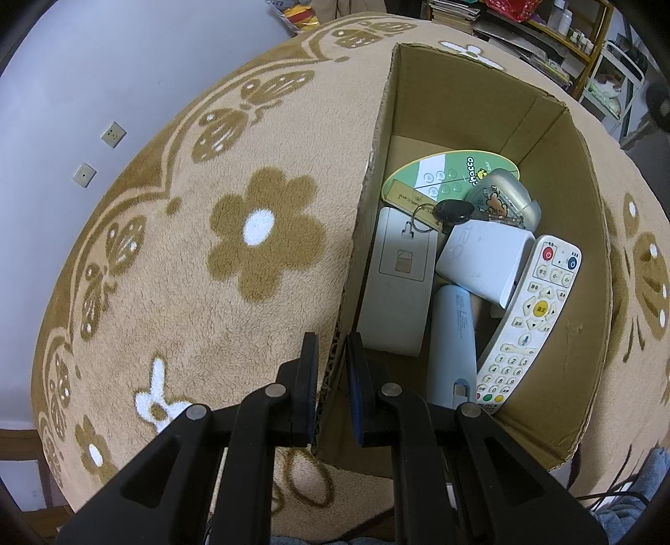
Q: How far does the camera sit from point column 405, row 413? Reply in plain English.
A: Estimated at 6.5 cm.
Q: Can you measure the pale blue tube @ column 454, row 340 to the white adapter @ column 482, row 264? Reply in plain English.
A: roughly 5.3 cm
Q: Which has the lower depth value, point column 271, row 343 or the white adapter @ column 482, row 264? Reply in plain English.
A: It looks like the white adapter @ column 482, row 264 is nearer.
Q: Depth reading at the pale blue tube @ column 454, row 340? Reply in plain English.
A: About 13.8 cm from the camera.
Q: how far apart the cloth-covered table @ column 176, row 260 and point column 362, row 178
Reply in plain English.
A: 19.6 cm
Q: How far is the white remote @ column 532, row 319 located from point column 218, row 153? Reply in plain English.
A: I get 33.4 cm.
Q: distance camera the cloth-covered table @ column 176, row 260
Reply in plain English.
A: Roughly 22.6 cm from the viewpoint.
